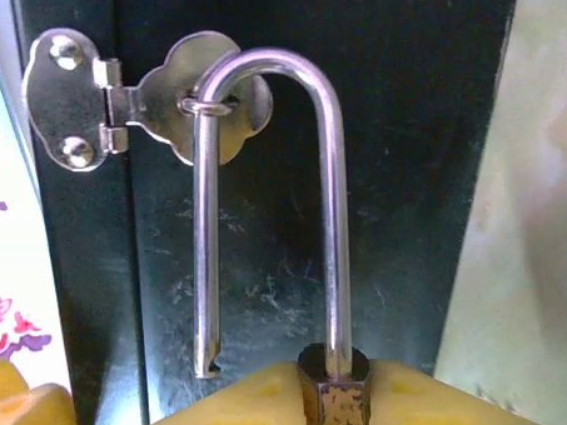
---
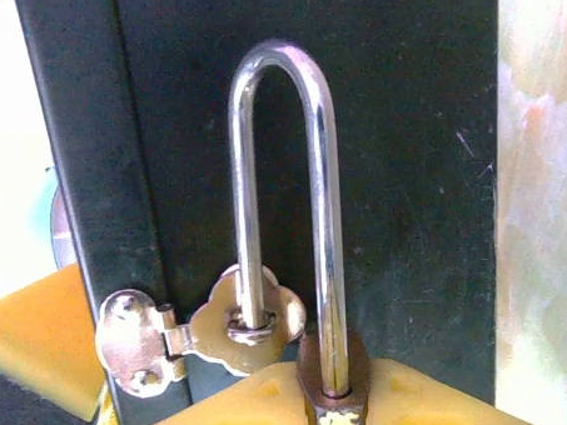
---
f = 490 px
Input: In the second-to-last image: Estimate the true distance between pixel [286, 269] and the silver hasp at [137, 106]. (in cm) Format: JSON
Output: {"answer_cm": 4.3}
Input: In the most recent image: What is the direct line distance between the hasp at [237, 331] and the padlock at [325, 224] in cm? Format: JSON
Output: {"answer_cm": 3.0}
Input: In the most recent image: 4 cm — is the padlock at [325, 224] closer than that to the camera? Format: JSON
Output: {"answer": false}
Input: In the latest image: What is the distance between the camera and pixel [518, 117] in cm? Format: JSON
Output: {"answer_cm": 8.9}
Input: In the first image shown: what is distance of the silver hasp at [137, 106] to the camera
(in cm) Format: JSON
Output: {"answer_cm": 8.1}
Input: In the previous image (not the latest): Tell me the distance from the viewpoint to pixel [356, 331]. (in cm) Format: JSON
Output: {"answer_cm": 11.2}
